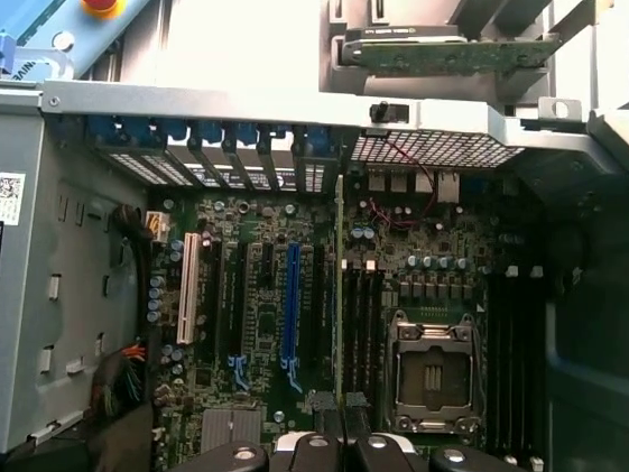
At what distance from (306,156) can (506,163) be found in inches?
6.23

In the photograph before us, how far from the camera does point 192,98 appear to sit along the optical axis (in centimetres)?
21.9

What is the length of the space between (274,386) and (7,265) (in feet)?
0.686

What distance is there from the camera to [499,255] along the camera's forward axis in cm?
36.5

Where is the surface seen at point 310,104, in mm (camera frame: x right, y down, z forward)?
(-2, -65, 220)

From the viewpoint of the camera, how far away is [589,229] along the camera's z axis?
1.014ft

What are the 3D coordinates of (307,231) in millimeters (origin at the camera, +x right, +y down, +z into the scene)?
(-6, -4, 365)

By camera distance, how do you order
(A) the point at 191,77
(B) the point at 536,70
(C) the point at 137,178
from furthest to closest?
(A) the point at 191,77, (B) the point at 536,70, (C) the point at 137,178

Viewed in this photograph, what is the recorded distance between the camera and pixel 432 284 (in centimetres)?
35.7

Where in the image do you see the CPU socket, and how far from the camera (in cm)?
[431, 371], 35.1 cm

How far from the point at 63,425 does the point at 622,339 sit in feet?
1.115

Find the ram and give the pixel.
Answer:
(340, 287)

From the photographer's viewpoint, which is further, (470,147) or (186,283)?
(186,283)

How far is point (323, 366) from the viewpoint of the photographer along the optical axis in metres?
0.353

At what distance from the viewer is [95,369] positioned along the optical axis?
28.8 cm

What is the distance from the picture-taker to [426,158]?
32.1 cm

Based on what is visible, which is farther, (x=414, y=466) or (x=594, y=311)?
(x=594, y=311)

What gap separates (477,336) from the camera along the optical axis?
35.6 centimetres

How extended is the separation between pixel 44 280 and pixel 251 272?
159 mm
